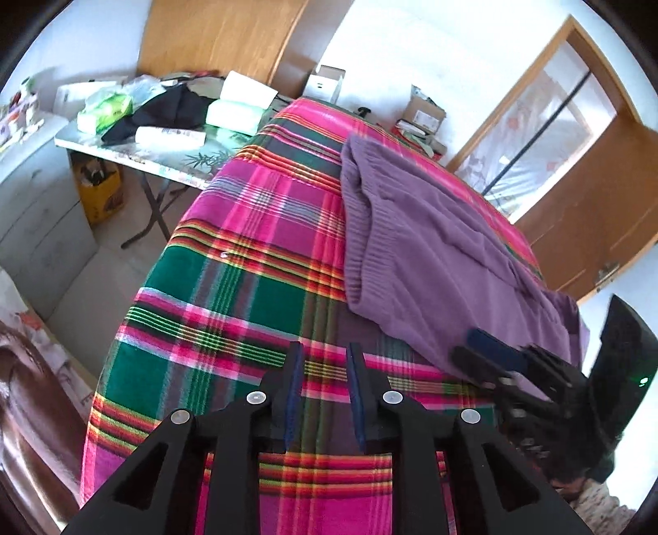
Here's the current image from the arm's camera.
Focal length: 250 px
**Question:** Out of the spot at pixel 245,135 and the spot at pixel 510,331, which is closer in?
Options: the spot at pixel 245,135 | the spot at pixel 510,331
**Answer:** the spot at pixel 510,331

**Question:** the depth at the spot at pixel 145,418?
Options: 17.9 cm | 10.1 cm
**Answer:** 10.1 cm

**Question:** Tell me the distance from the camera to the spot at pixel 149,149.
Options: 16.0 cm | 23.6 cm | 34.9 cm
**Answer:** 34.9 cm

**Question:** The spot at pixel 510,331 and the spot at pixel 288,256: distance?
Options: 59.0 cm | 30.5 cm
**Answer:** 30.5 cm

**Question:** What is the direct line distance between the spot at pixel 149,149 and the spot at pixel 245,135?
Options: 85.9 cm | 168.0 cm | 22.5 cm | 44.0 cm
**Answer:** 22.5 cm

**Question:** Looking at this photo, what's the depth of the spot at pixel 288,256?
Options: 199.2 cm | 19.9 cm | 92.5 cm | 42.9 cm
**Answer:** 19.9 cm

